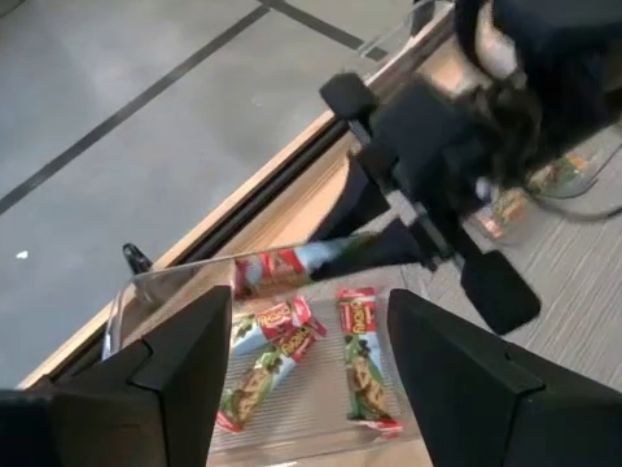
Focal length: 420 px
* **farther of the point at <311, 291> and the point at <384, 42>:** The point at <384, 42>.
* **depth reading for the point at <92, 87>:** 2.0 meters.
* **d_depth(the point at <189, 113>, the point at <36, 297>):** 0.4 meters.
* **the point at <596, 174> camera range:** 0.5 meters.
